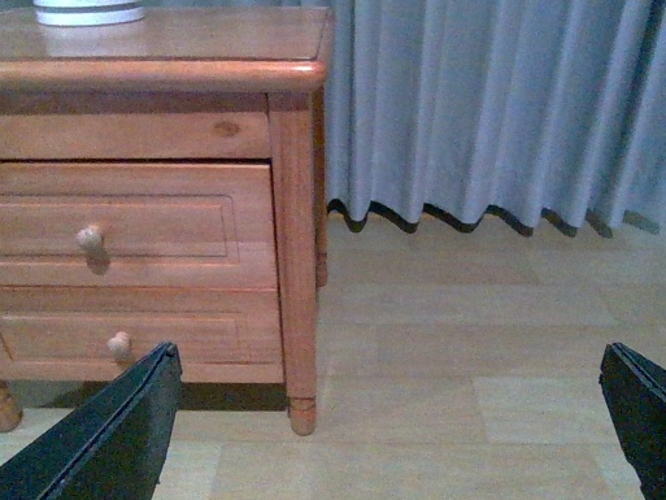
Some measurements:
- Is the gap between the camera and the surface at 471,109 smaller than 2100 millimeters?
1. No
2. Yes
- 2
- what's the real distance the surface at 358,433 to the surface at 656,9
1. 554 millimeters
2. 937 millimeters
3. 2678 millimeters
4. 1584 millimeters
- 2
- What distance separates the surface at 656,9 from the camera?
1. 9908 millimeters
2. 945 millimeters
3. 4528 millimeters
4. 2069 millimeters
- 2
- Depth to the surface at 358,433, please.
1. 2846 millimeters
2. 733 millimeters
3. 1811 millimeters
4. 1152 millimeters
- 2
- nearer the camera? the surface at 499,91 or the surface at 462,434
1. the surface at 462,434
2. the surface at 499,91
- 1
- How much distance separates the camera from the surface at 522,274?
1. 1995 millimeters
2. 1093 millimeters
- 2
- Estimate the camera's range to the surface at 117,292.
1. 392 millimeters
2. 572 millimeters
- 2
